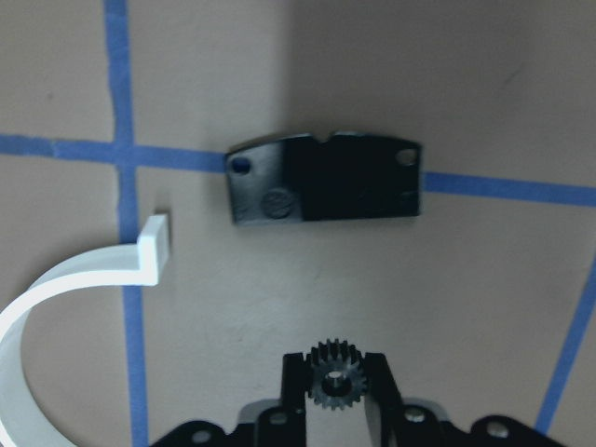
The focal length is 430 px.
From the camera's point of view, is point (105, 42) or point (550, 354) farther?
point (550, 354)

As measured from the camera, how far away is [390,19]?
183 mm

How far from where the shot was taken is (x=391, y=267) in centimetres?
22.4

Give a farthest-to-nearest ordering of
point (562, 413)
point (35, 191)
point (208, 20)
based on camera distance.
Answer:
point (562, 413)
point (35, 191)
point (208, 20)

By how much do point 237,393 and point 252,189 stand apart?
12.6 centimetres

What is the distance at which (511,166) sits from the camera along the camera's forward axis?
0.679ft

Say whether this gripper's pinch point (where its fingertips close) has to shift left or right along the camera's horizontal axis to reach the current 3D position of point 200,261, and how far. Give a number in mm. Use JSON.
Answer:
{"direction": "left", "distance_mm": 63}

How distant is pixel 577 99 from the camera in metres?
0.197

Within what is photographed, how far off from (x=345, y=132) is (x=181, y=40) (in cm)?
8.0

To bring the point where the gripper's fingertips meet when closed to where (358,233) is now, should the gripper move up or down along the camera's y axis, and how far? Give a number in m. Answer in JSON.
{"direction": "up", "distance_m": 0.053}

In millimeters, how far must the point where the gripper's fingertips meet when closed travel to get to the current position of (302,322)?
74

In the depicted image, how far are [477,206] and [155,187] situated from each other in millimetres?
157

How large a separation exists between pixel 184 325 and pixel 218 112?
114mm

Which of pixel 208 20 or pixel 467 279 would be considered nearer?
pixel 208 20

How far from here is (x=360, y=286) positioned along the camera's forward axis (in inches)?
8.93

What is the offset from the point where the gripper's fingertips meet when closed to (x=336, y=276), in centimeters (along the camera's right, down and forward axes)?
(0.6, -3.1, 6.4)

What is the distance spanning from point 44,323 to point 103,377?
4.4 cm

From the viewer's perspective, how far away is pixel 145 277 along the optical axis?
0.633 ft

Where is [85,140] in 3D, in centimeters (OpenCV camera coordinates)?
(-9.7, -3.9, 19.6)

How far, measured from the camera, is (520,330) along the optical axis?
24.0cm

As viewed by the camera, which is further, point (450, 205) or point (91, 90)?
point (450, 205)

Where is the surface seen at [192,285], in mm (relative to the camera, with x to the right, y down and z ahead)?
(-56, 31, 223)

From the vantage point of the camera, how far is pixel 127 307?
0.227 meters

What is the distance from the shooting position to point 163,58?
0.606 ft

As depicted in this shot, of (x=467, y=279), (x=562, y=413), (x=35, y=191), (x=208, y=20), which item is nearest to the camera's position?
(x=208, y=20)

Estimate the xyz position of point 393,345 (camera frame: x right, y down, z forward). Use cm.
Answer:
(5.2, 6.7, 24.1)

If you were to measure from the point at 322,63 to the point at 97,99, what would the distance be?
0.100 meters
